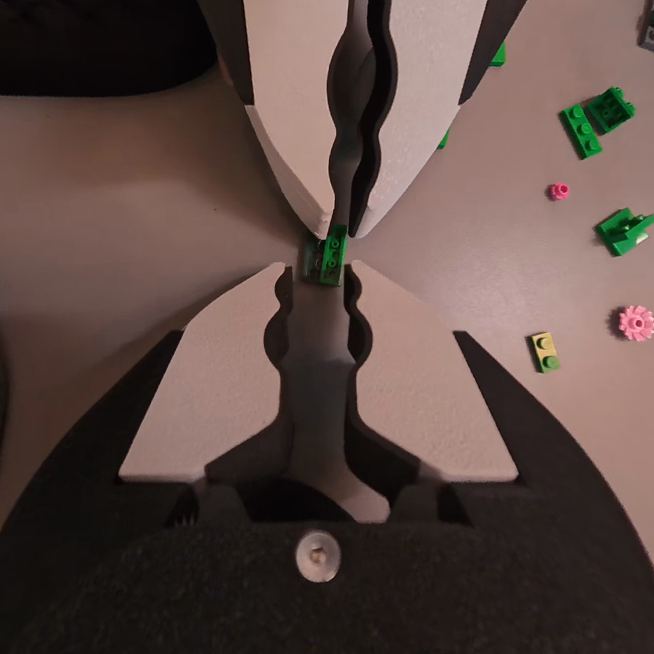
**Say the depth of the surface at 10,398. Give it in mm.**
146 mm

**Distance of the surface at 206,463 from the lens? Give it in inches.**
2.6 in

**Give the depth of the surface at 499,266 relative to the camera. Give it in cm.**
16.3 cm

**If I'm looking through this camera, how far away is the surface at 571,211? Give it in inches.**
6.5 in

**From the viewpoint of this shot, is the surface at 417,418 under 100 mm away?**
Yes

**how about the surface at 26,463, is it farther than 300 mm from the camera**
No

